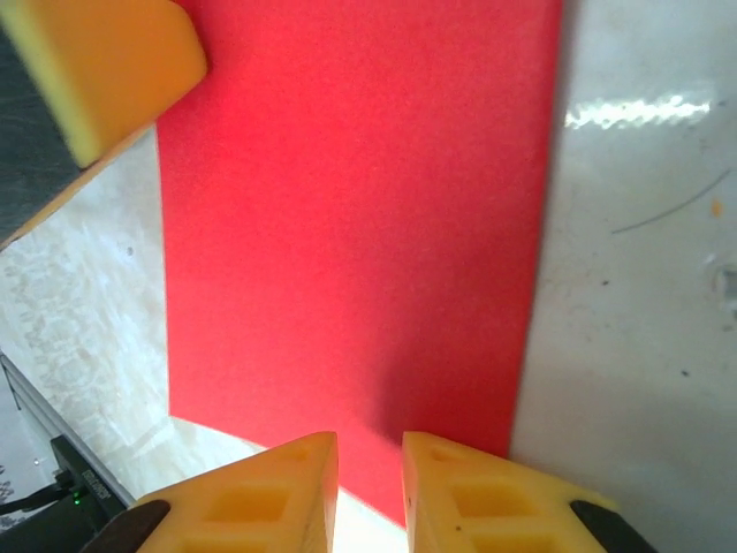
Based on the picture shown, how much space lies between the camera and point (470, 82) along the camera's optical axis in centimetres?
6.5

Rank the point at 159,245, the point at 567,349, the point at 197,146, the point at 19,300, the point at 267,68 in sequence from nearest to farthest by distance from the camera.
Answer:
the point at 567,349 → the point at 267,68 → the point at 197,146 → the point at 159,245 → the point at 19,300

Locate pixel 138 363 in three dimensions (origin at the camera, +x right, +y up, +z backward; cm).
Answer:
(-10.2, -3.6, -19.9)

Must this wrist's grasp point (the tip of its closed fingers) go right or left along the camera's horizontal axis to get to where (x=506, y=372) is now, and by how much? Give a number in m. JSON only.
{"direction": "right", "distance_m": 0.022}

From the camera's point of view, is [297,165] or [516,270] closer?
[516,270]

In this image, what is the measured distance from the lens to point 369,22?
7.3cm

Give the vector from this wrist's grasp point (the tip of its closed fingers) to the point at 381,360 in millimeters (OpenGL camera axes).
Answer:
(2, 19, -1)

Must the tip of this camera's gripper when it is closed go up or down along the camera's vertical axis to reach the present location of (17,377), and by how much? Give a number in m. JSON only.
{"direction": "down", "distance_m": 0.064}

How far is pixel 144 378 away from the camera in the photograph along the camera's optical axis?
0.199 metres

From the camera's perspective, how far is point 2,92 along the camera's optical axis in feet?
0.217

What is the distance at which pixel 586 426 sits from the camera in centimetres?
6.9

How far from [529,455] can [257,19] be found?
9.5cm

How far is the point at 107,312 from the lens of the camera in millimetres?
207

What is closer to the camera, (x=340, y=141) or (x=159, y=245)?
(x=340, y=141)

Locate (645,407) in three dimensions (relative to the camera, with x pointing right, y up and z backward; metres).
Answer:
(0.038, -0.018, -0.062)

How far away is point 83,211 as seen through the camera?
0.188 m

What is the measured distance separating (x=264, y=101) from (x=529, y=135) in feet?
0.186

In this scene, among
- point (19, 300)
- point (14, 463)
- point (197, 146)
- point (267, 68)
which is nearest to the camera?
point (267, 68)

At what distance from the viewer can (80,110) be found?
7.1cm

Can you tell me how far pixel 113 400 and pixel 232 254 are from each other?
17.8cm

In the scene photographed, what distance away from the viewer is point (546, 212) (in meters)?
0.064

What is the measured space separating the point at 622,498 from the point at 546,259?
3.9 cm

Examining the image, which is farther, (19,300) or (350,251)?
(19,300)

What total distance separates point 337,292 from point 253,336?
0.039 metres

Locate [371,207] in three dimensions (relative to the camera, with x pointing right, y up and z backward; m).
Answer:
(0.000, 0.014, -0.084)

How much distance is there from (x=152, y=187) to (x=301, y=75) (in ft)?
0.257

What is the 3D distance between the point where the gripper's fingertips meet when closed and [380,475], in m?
0.016
